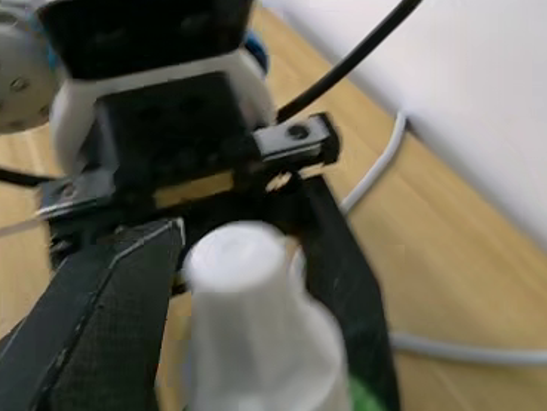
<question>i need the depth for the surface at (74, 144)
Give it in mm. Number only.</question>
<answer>160</answer>
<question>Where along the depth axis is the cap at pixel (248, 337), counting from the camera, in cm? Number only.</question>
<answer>8.9</answer>
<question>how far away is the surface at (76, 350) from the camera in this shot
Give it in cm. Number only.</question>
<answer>6.8</answer>
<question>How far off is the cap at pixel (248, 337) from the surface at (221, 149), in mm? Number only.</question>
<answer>65</answer>
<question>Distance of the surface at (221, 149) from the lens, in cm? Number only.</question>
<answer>14.4</answer>
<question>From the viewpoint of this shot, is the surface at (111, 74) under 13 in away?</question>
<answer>Yes</answer>
